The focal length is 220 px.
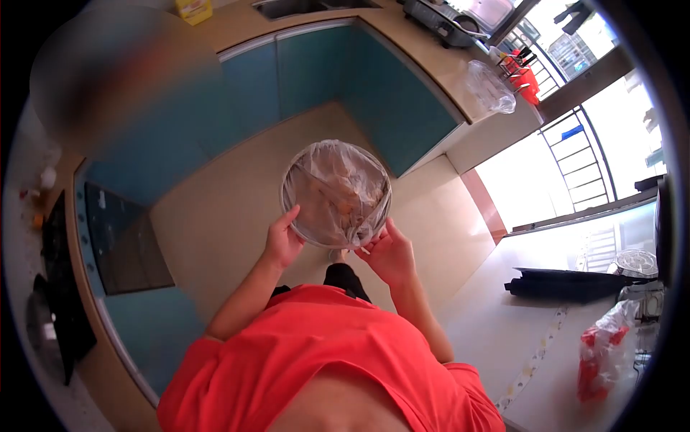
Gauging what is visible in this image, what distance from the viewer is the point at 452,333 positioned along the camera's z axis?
97.9 centimetres

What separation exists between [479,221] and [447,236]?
11.88 inches

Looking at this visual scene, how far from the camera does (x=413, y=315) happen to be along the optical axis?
0.356 metres

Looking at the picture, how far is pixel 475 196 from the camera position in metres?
3.191

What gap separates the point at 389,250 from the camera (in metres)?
0.403

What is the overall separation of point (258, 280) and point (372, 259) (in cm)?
21.7

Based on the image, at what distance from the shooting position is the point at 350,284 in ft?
2.689

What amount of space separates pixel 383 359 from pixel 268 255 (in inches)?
10.09

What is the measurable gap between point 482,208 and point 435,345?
4.058m

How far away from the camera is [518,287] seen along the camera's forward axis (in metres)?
0.829

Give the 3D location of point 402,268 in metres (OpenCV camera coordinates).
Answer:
(0.116, 0.069, 0.378)

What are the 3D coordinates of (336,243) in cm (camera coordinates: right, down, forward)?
(0.0, 2.4, 37.9)

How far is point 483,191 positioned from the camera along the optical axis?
115.49 inches

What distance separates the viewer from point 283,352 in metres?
0.195

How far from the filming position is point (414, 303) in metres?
0.357

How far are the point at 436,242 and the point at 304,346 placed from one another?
171.0 cm

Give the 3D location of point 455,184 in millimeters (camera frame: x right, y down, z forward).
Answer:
(951, -362, 1561)
